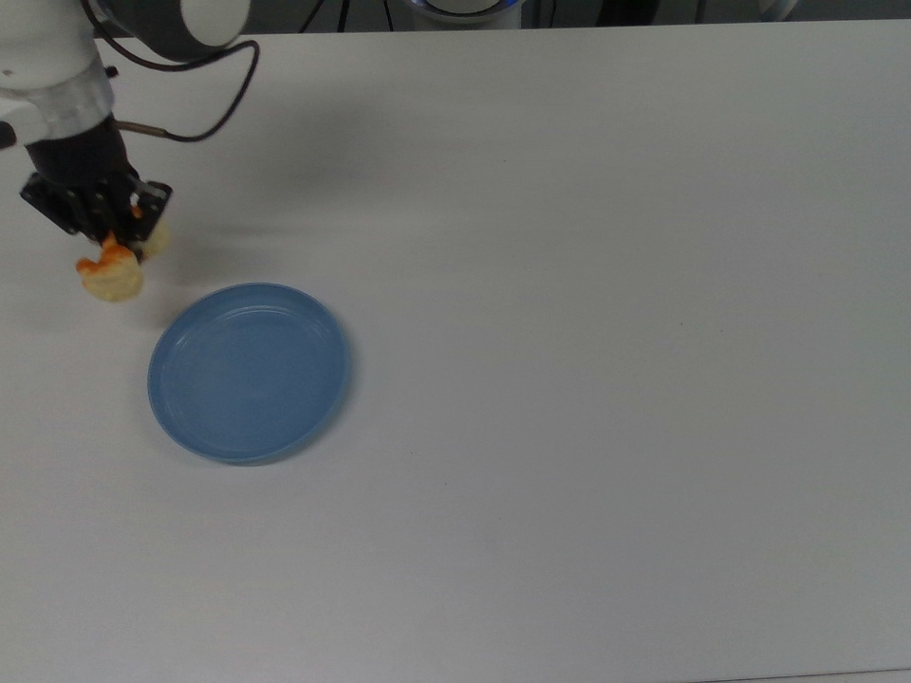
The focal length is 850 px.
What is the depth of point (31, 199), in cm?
76.0
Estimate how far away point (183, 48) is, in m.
0.619
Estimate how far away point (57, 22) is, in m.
0.605
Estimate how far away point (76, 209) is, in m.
0.758
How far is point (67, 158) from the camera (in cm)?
68.6
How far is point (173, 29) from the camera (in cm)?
60.3
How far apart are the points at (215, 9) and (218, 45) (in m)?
0.029
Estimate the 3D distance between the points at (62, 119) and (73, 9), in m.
0.084
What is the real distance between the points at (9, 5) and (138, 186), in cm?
19.8
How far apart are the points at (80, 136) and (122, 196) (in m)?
0.072
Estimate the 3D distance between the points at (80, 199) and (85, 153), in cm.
7.7
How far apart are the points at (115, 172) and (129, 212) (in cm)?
7.1
